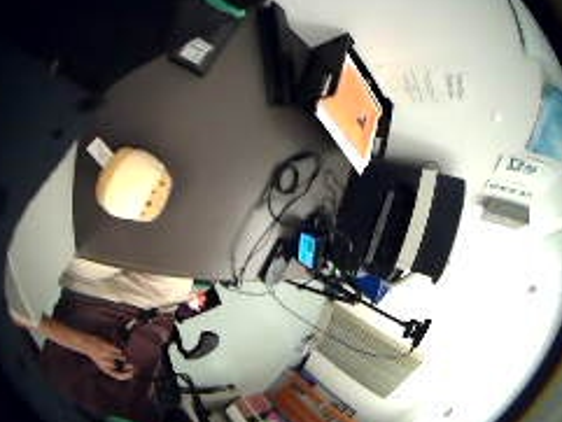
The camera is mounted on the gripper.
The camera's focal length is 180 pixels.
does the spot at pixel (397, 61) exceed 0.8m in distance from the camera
Nope
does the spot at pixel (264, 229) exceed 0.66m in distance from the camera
Nope
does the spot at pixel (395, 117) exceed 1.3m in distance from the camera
Nope
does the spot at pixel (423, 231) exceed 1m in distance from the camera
Nope
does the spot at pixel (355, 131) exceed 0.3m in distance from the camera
Yep
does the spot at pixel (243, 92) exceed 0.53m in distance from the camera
Nope
